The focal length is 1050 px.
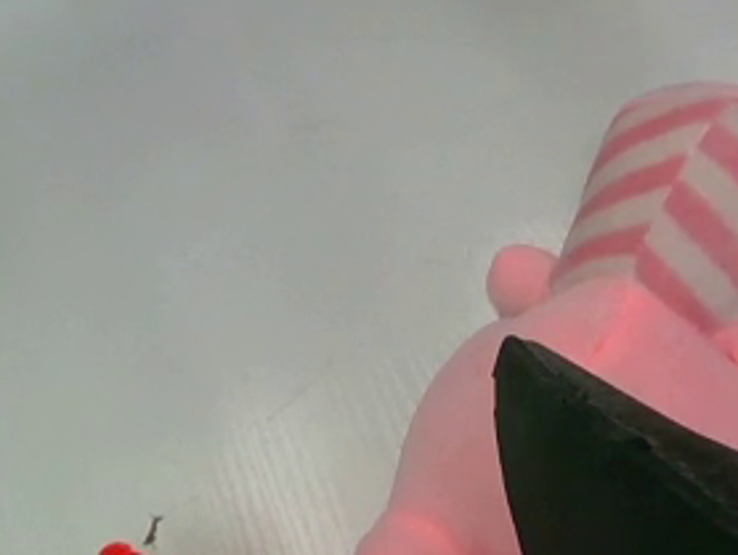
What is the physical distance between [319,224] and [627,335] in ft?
0.561

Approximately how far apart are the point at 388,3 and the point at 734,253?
231 millimetres

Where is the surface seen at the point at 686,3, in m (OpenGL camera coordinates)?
(0.121, 0.106, -0.421)

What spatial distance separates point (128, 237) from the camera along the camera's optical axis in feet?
1.543

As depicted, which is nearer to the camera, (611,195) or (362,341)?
(611,195)

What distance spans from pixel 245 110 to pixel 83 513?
0.632ft

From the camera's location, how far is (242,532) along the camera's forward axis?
386mm

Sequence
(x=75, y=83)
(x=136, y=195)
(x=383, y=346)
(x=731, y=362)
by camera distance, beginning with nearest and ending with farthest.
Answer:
(x=731, y=362)
(x=383, y=346)
(x=136, y=195)
(x=75, y=83)

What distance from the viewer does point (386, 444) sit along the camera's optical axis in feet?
1.253

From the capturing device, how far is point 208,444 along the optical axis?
407mm

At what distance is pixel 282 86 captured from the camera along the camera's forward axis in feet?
1.566

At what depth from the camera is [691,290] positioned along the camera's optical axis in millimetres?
298

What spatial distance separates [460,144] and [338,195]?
54 millimetres

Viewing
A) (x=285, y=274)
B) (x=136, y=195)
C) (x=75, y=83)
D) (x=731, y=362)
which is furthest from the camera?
(x=75, y=83)

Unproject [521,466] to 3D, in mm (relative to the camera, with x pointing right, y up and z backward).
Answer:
(19, -24, -140)

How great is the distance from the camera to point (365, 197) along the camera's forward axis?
43.4 centimetres

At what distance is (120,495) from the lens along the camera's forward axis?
41.1 cm

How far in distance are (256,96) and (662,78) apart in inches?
6.97

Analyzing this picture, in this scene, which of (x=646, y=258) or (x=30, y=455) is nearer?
(x=646, y=258)

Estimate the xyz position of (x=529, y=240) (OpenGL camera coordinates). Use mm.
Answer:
(58, 14, -398)

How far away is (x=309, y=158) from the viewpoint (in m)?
0.454

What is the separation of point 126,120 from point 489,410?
279 millimetres
